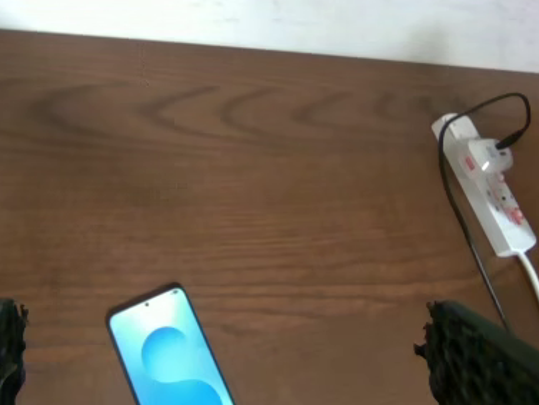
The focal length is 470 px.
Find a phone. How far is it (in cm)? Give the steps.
Position in the image: (173, 375)
Opposite edges: (128, 383), (209, 349)
Size in the image = √((209 - 128)² + (383 - 349)²) = 88 px
Physical size ≈ 7.3 cm
Depth = focal length × physical size / size in the image = 470 × 7.3 / 88 = 39.0 cm
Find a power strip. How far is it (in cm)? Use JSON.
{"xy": [511, 235], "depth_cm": 59.2}
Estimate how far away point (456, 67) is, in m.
0.781
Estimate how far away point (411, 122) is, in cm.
67.1
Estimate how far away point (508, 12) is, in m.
0.680
